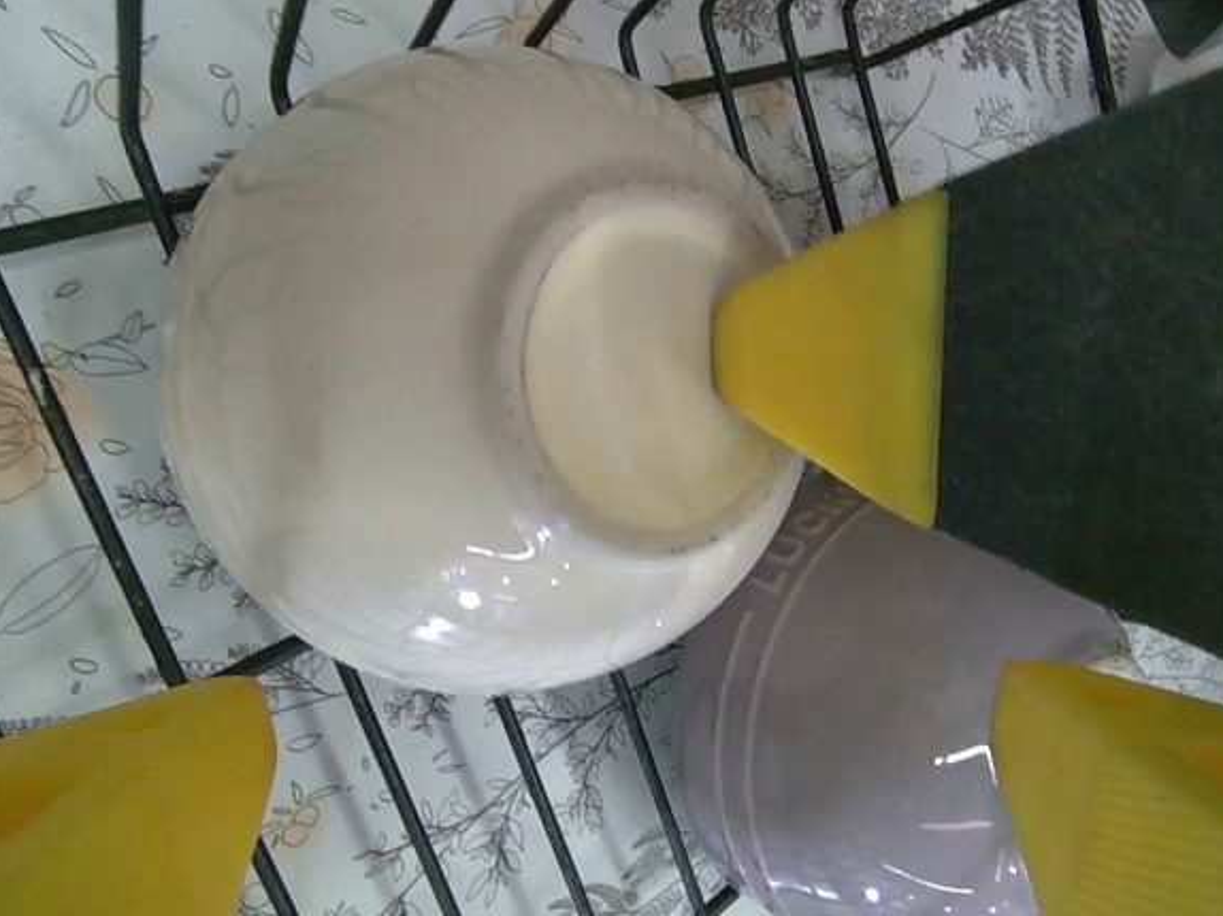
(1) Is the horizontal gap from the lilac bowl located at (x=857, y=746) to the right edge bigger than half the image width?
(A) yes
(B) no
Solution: (B)
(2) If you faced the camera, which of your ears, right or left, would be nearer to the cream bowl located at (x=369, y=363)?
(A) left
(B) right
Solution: (B)
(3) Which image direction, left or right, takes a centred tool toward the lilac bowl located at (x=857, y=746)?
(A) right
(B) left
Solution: (A)
